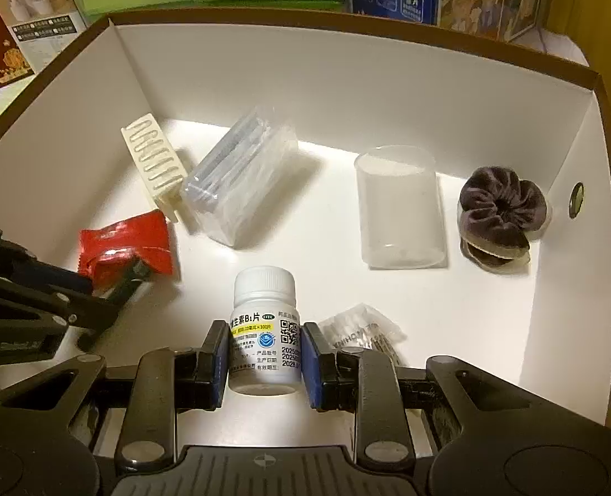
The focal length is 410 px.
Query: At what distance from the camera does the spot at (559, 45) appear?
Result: Close to 36.6 centimeters.
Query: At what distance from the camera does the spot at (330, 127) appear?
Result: Close to 28.6 centimeters.
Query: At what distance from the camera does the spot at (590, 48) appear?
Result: Close to 38.0 centimeters.
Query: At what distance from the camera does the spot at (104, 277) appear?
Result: Close to 25.6 centimeters.
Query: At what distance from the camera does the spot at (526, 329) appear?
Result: Close to 22.5 centimeters.
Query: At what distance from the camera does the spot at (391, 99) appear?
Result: Close to 24.3 centimeters.
